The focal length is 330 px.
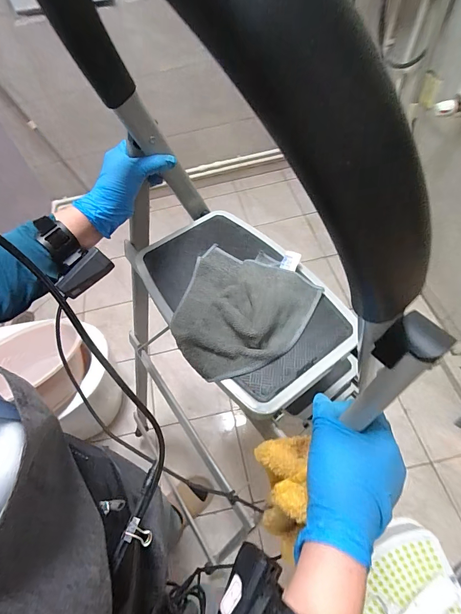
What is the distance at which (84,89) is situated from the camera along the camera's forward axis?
1288 mm

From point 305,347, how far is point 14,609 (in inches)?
12.31

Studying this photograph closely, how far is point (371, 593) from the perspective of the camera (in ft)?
2.937

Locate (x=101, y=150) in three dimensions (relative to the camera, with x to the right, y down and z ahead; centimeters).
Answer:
(-64.4, -78.0, 154.2)

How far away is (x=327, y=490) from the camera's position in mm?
260

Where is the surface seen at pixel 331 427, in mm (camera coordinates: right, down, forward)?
(84, 100, 291)

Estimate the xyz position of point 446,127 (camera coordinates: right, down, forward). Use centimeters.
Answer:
(69.0, -58.2, 106.7)

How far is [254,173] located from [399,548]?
1.804m

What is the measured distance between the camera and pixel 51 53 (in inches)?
45.86

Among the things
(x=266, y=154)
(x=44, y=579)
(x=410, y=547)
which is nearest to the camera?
(x=44, y=579)

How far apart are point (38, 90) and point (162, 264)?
4.627 ft

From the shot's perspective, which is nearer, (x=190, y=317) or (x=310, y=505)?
(x=310, y=505)

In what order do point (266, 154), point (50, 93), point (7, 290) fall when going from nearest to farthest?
point (7, 290)
point (50, 93)
point (266, 154)

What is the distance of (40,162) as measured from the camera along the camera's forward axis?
57.12 inches

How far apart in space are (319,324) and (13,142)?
1620 millimetres

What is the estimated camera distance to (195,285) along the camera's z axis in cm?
43.5

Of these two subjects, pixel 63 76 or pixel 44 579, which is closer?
pixel 44 579

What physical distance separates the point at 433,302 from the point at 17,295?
5.053 feet

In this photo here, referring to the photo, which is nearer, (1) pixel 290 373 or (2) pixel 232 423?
(1) pixel 290 373

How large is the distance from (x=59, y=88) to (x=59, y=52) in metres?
0.165

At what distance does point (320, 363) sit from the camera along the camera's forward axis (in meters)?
0.377

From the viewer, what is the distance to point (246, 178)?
1998mm

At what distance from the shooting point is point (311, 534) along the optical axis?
249 mm
